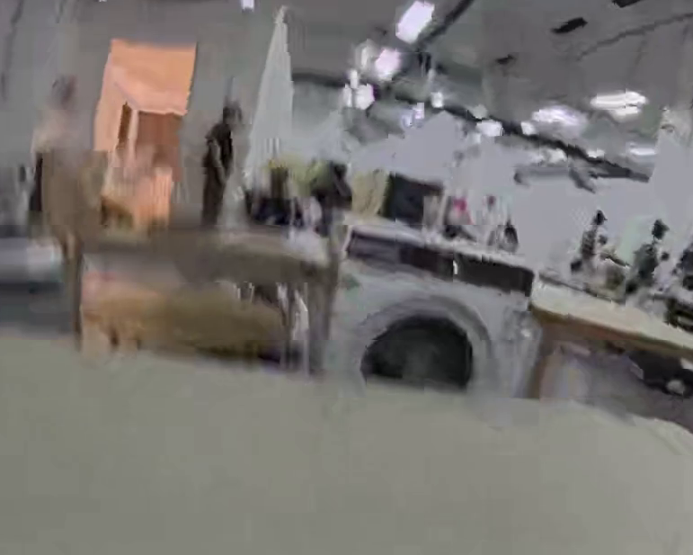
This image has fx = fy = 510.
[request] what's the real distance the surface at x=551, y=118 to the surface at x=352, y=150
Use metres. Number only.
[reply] 3.444
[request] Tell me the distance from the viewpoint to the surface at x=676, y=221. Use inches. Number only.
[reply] 226.9
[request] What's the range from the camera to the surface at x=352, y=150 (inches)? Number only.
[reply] 318.4
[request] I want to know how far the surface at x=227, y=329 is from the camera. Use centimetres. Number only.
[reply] 166.9
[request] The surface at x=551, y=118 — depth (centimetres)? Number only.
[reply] 824.1
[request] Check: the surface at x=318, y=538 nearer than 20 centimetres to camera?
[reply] no
